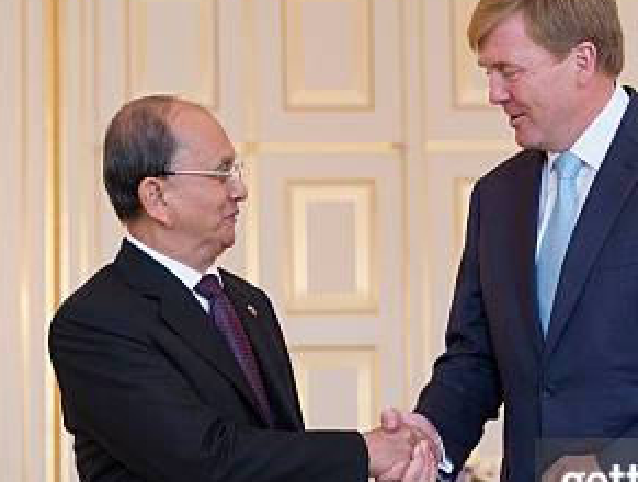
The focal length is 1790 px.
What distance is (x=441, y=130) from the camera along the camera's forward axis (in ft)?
26.6

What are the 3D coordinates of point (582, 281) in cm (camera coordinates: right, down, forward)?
(34, 5, 232)

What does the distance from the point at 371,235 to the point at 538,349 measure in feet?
18.7

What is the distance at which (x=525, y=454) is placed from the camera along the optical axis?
2.37 meters

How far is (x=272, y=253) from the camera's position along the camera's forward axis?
8046 mm

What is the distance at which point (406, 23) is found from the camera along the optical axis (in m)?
8.15

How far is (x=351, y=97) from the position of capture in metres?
8.13

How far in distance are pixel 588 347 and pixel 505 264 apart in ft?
0.74

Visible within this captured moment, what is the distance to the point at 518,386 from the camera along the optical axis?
2.41m

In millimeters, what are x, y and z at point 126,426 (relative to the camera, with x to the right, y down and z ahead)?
(-261, 251, 2431)

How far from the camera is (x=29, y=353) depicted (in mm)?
7923

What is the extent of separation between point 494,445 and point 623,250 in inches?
226

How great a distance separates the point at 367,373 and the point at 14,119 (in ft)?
6.32

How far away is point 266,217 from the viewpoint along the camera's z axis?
806 cm

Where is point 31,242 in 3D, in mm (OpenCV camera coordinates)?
(-1263, 7, 7976)

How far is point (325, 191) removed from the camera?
809 centimetres

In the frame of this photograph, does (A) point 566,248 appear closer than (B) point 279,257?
Yes

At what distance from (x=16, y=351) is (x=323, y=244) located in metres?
1.43

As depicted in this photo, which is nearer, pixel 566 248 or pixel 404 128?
pixel 566 248

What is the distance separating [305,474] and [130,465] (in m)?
0.24

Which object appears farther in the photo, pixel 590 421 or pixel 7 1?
pixel 7 1
